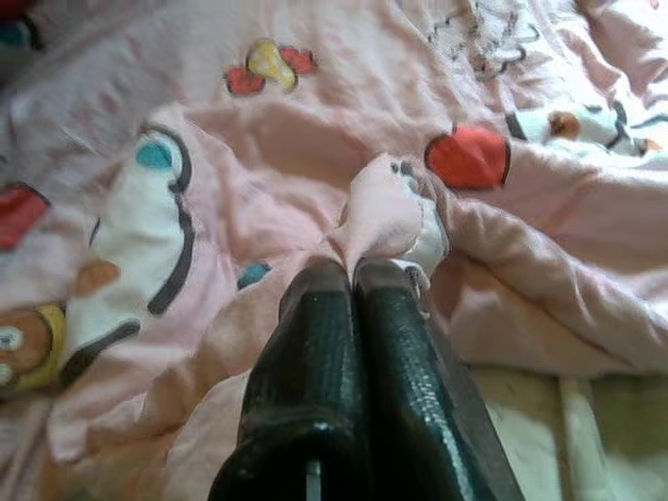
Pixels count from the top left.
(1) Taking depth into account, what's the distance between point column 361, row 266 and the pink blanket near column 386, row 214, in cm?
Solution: 3.7
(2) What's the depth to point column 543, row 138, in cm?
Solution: 35.2
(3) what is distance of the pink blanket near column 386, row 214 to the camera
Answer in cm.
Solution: 12.5
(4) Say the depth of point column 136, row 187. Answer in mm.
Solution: 269
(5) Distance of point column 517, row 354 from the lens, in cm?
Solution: 27.2
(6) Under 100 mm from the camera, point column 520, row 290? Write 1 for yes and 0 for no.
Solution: 0
